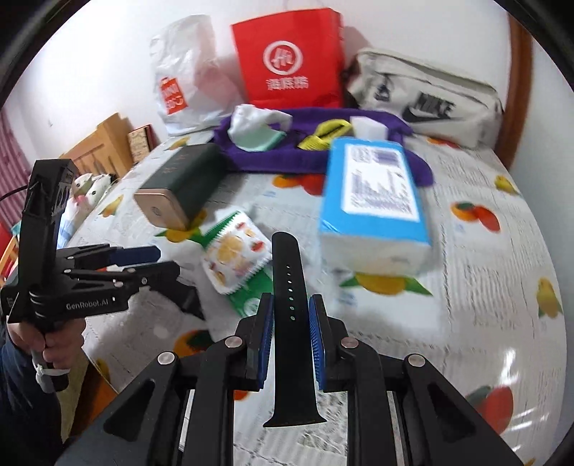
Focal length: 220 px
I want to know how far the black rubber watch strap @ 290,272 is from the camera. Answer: Around 13.7 centimeters.
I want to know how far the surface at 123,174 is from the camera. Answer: Around 82.0 centimeters.
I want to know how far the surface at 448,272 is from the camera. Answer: Around 18.0 centimeters.
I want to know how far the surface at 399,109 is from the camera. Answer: Around 34.9 centimeters.
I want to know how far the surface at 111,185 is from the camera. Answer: Around 90.2 centimeters.
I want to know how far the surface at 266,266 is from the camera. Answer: Around 18.7 centimeters.
